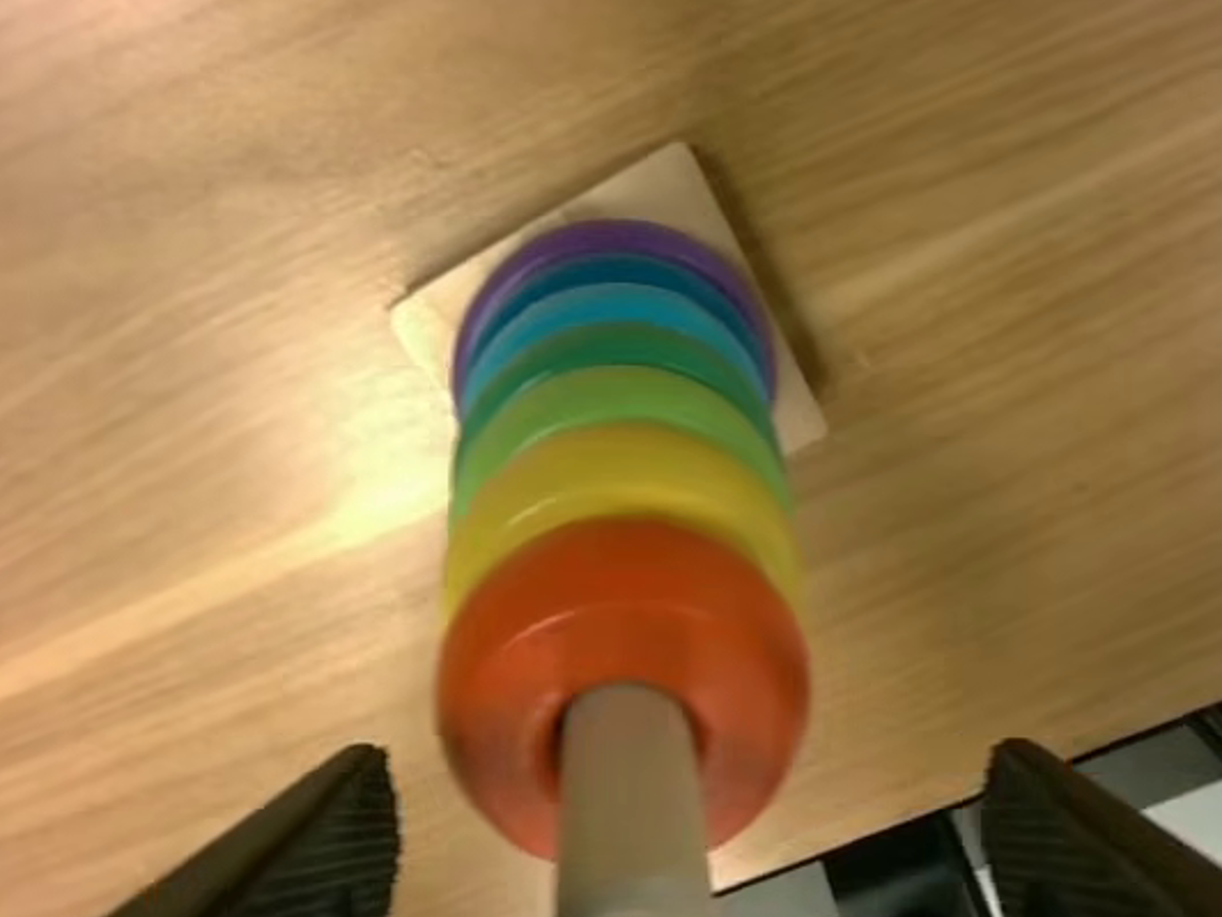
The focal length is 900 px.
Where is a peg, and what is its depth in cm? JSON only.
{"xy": [630, 812], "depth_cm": 8.0}
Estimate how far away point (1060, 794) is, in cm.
7.3
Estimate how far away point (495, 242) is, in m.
0.233
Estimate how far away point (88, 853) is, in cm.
29.7
